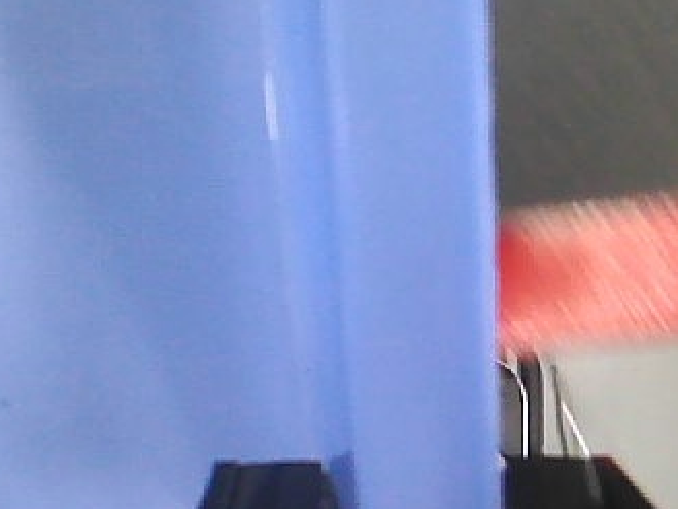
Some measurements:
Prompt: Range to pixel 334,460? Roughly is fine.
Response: 11 centimeters

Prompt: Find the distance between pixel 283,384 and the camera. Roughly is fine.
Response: 16 centimeters

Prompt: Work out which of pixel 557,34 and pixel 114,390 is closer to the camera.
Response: Pixel 114,390

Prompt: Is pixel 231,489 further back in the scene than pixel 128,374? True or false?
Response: False

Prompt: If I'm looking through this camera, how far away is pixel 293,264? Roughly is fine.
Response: 16 centimeters

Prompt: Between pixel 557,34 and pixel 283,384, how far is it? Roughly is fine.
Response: 11 centimeters

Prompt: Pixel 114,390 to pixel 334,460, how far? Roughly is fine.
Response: 6 centimeters

